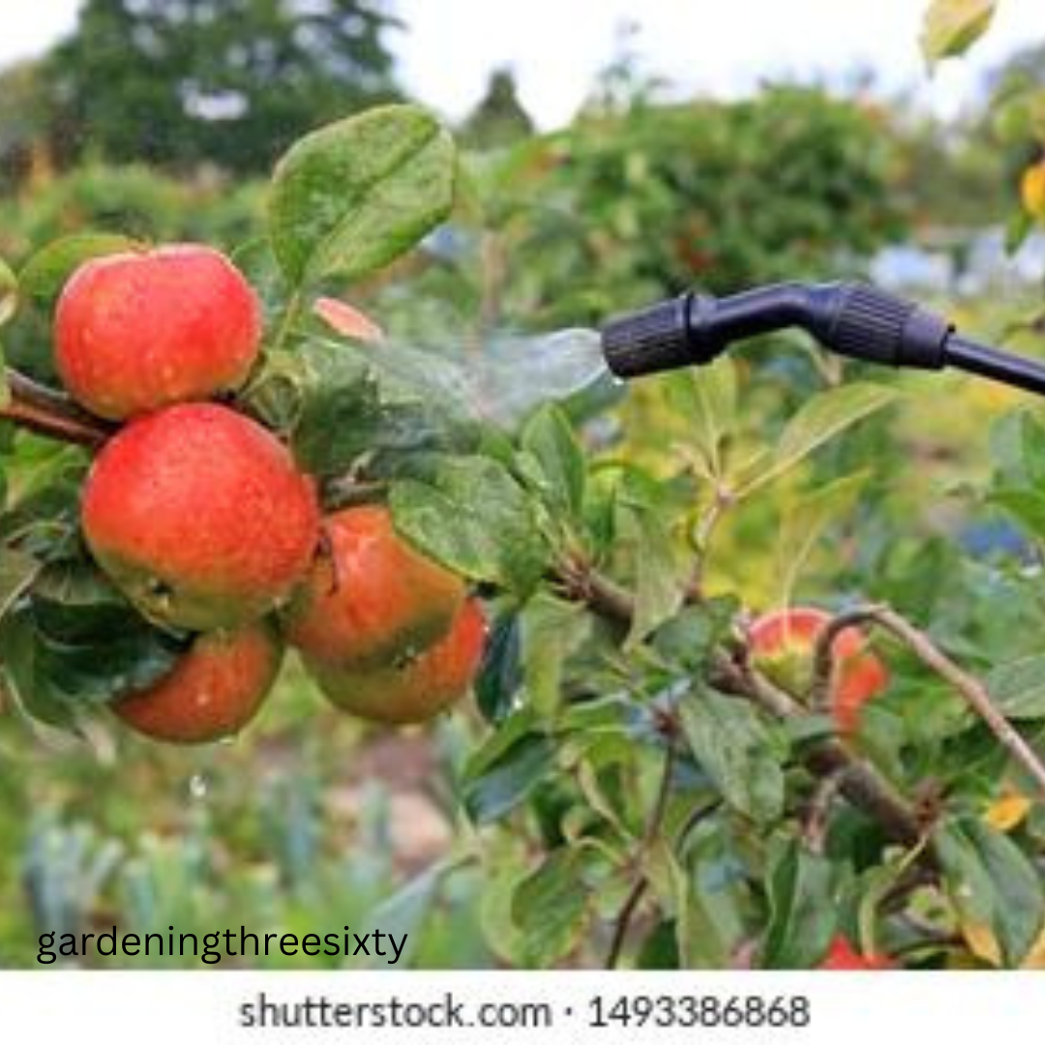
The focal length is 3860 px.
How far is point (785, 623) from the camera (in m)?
1.618
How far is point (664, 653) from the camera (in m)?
1.488
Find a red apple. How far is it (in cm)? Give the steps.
Pixel: (155, 329)
Endpoints: (56, 352), (259, 306)
Size in pixels = √((259 − 56)² + (352 − 306)²) = 208 px
True size ≈ 6.8 cm
Distance = focal length × true size ÷ size in pixels = 3860 × 6.8 ÷ 208 = 126.2 cm
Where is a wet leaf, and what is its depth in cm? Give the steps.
Pixel: (361, 194)
Endpoints: (277, 256), (444, 129)
Size in pixels = √((444 − 277)² + (256 − 129)²) = 210 px
True size ≈ 7.1 cm
Distance = focal length × true size ÷ size in pixels = 3860 × 7.1 ÷ 210 = 130.5 cm
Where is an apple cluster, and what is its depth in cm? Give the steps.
Pixel: (238, 515)
Endpoints: (79, 269), (376, 720)
Size in pixels = √((376 − 79)² + (720 − 269)²) = 540 px
True size ≈ 17.8 cm
Distance = focal length × true size ÷ size in pixels = 3860 × 17.8 ÷ 540 = 127.2 cm
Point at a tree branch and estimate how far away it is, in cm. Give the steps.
Pixel: (775, 704)
Endpoints: (572, 566), (929, 854)
Size in pixels = √((929 − 572)² + (854 − 566)²) = 459 px
True size ≈ 18.7 cm
Distance = focal length × true size ÷ size in pixels = 3860 × 18.7 ÷ 459 = 157.3 cm
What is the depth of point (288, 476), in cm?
127.7
